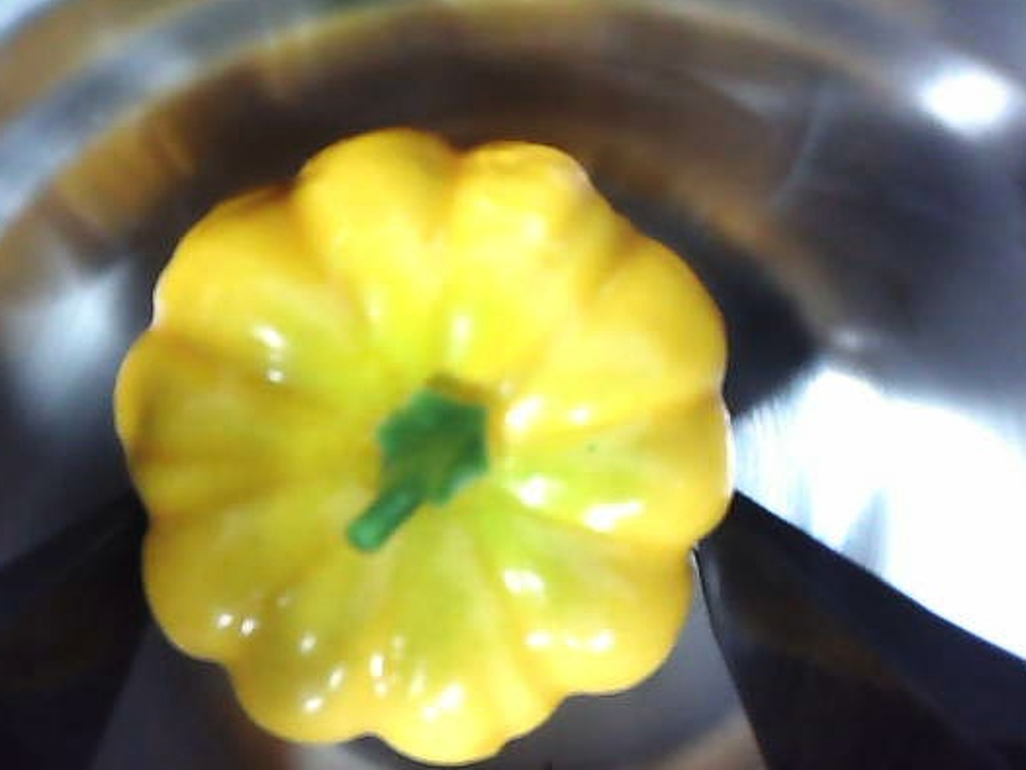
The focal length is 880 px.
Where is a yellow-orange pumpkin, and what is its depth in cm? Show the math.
Position in the image: (431, 435)
Opposite edges: (126, 445), (727, 445)
Apparent span = 727 - 126 = 601 px
Actual span ≈ 7.0 cm
Depth = focal length · actual span / apparent span = 880 · 7.0 / 601 = 10.2 cm
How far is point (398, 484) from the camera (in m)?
0.10
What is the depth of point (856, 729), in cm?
8.3
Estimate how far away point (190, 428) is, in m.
0.10
